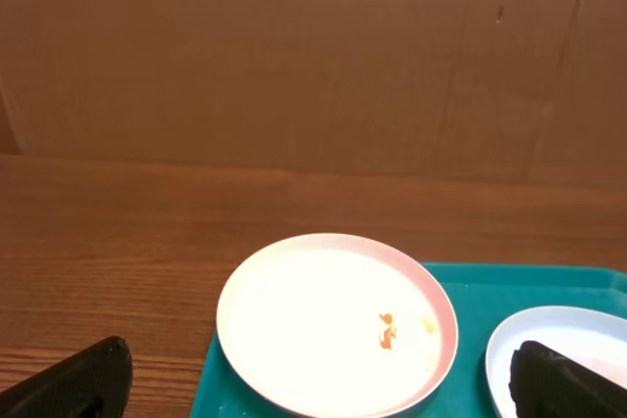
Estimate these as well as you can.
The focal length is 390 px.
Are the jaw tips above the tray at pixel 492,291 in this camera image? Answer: no
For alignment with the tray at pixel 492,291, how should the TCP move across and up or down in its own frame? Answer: 16.6 centimetres right, 16.0 centimetres down
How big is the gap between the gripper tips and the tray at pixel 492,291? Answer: 33.5 centimetres
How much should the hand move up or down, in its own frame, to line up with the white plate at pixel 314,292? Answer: 14.0 centimetres down
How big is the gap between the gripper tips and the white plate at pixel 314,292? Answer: 25.7 centimetres
